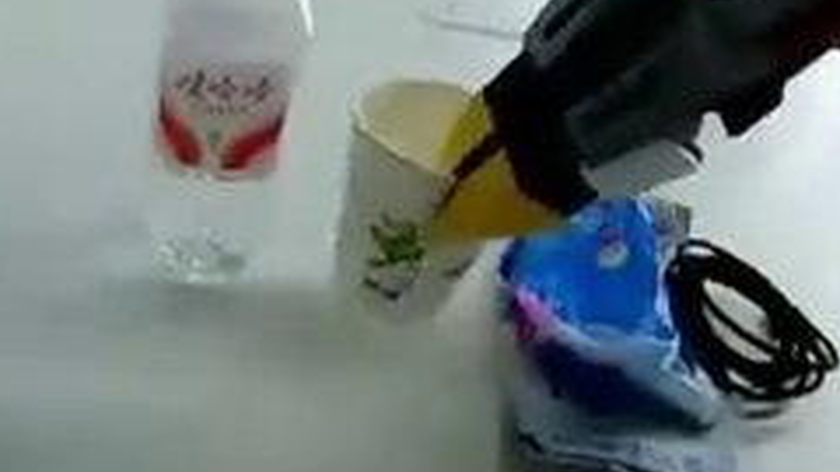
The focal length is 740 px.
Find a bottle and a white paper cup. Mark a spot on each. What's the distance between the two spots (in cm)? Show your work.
Bottle: pixel (239, 15), depth ≈ 23.3 cm
White paper cup: pixel (393, 270), depth ≈ 27.9 cm
Difference in the image plane ≈ 10.0 cm
Depth difference = 27.9 - 23.3 = 4.6 cm
Distance = sqrt(difference in the image plane^2 + depth difference^2) = sqrt(10.0^2 + 4.6^2) = 11.0 cm
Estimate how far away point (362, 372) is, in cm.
29.3
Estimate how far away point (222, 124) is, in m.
0.252
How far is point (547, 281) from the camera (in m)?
0.336
